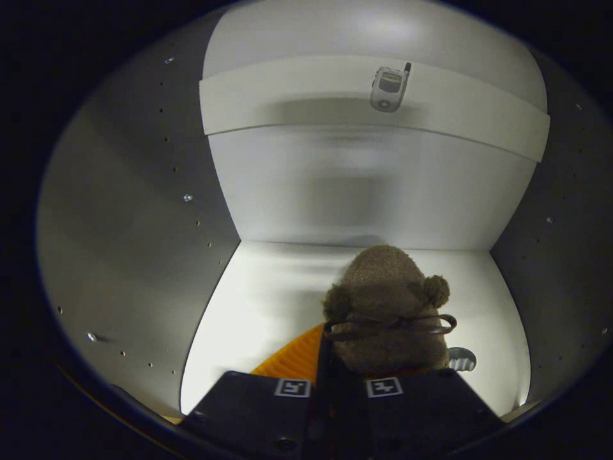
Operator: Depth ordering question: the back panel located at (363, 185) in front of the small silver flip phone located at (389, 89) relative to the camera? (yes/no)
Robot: No.
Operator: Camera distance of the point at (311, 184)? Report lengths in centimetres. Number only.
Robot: 17.1
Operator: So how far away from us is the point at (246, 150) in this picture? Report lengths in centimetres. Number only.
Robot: 15.7
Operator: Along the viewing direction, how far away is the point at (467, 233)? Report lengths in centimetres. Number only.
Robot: 17.7
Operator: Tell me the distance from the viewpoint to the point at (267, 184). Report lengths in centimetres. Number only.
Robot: 17.8
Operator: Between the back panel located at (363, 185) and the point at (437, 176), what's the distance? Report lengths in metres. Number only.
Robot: 0.063
